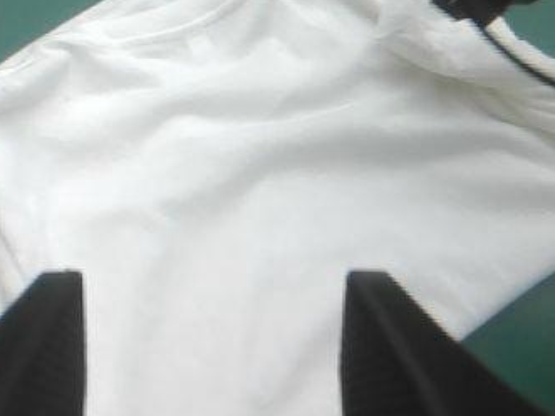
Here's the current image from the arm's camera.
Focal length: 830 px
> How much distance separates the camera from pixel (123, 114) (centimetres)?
49.7 centimetres, roughly.
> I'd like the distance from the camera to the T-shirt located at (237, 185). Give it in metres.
The camera is 0.498 metres from the T-shirt located at (237, 185).
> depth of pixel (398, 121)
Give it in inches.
The depth is 20.8 inches.
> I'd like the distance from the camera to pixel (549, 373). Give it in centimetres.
Its depth is about 49.3 centimetres.
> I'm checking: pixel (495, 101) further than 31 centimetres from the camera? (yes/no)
yes
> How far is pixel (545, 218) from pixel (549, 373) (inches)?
Around 3.7 inches, point to point.
